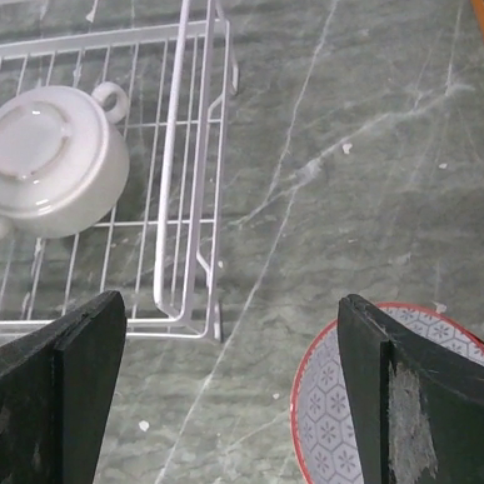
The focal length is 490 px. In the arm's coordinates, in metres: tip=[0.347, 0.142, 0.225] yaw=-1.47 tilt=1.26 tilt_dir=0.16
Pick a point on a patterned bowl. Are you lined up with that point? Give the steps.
Patterned bowl: at (322, 427)
Spot straight below the gripper: (299, 377)
Offset right in the image: about 0.019 m
Offset up in the image: about -0.035 m
Image right, in the arm's axes = (cos(yaw), sin(yaw)) = (cos(-1.47), sin(-1.47)) = (0.101, -0.995)
Image up, in the arm's axes = (-sin(yaw), cos(yaw)) = (0.995, 0.101)
Move = offset right * image right + offset up * image up = 0.019 * (0.101, -0.995) + (-0.035) * (0.995, 0.101) = (-0.033, -0.022) m
Goal = tip + move = (0.347, 0.142) + (-0.033, -0.022) = (0.314, 0.120) m
Length of the move = sqrt((-0.033)^2 + (-0.022)^2) = 0.040 m
Lined up (within 0.02 m)? 0.040 >= 0.02, so no
